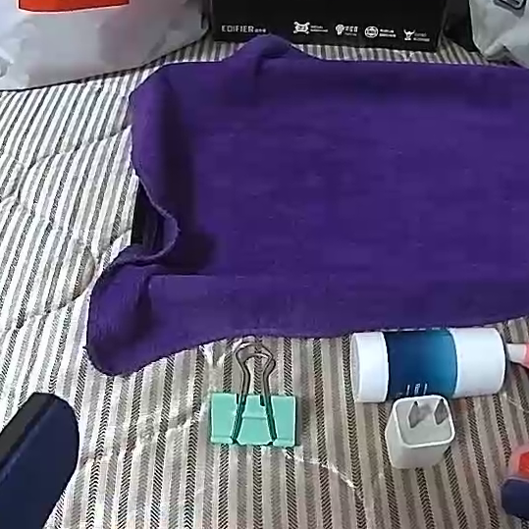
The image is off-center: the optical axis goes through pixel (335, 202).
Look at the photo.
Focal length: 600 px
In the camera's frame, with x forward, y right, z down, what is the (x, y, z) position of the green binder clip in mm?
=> (276, -36, 90)
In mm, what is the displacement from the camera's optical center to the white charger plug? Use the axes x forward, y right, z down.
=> (262, 40, 94)
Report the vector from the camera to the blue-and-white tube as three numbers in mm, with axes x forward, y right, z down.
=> (283, 47, 66)
